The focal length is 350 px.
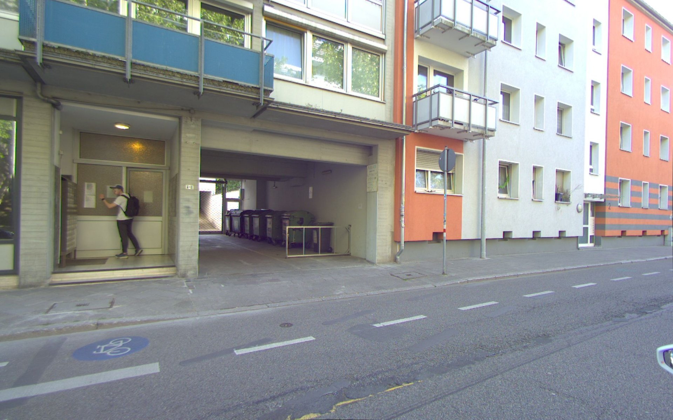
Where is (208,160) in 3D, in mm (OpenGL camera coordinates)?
(-4787, 1812, -12592)

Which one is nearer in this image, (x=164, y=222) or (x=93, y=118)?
(x=93, y=118)

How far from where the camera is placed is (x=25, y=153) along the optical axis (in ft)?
20.1

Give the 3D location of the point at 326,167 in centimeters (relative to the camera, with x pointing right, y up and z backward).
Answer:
(-46, 164, -1294)

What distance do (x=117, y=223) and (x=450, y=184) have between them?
9999mm

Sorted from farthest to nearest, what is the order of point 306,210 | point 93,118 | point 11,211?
point 306,210
point 93,118
point 11,211

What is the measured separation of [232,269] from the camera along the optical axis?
8138mm

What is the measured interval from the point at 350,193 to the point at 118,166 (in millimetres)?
6634

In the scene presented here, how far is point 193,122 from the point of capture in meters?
7.52

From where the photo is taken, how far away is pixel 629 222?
18.3 m

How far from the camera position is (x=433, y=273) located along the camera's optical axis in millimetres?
8680

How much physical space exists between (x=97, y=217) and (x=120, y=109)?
10.4 feet

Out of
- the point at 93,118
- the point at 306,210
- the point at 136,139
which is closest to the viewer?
the point at 93,118

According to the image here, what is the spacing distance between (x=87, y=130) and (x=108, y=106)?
2311mm

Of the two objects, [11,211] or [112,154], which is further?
[112,154]

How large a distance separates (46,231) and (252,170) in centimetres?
754

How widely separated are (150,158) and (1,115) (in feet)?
11.1

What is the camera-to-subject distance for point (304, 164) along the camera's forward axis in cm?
1456

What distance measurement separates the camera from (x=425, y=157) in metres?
11.2

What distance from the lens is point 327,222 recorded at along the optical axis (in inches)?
484

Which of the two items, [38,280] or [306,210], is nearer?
[38,280]

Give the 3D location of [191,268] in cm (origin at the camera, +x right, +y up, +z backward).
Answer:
(-323, -119, -754)

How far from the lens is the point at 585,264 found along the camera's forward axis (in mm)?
11408
